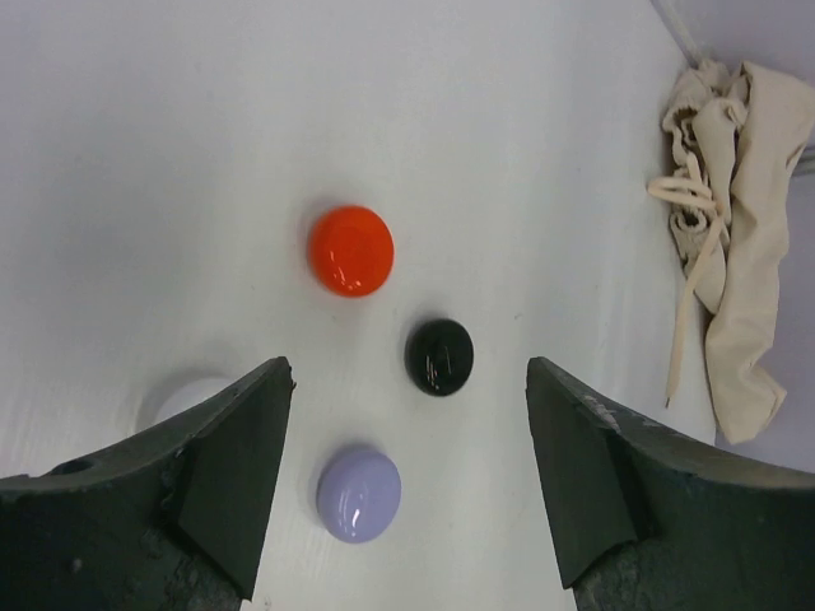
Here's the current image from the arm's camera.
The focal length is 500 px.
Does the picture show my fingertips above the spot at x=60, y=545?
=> Yes.
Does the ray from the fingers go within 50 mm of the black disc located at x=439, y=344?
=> No.
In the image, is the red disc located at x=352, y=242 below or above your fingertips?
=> Above.
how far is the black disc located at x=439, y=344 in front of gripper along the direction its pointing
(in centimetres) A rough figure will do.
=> About 9 cm.
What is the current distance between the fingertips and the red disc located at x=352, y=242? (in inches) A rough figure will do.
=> About 5 in.
